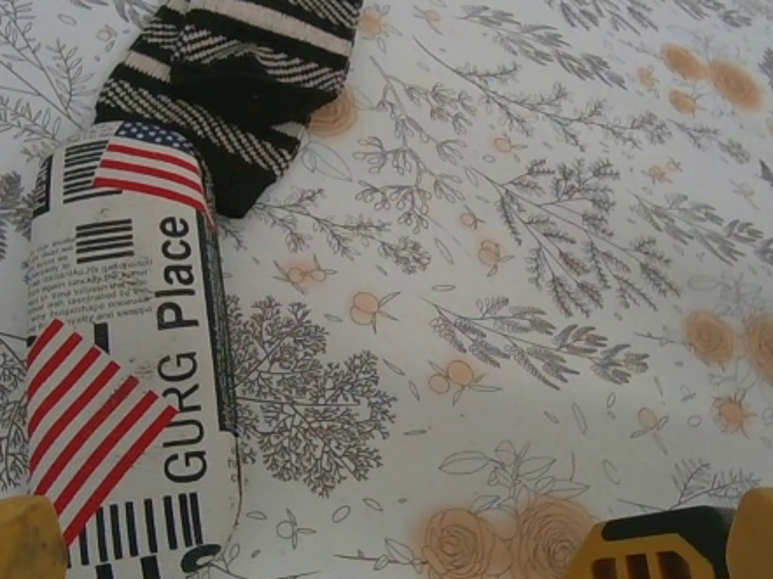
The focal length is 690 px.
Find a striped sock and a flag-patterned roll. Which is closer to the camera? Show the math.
Striped sock: at (240, 27), depth ≈ 31.5 cm
Flag-patterned roll: at (128, 359), depth ≈ 21.2 cm
Comparison: 21.2 < 31.5
Closer to the camera: flag-patterned roll
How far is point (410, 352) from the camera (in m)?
0.280
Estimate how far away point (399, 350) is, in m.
0.279
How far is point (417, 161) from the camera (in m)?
0.329
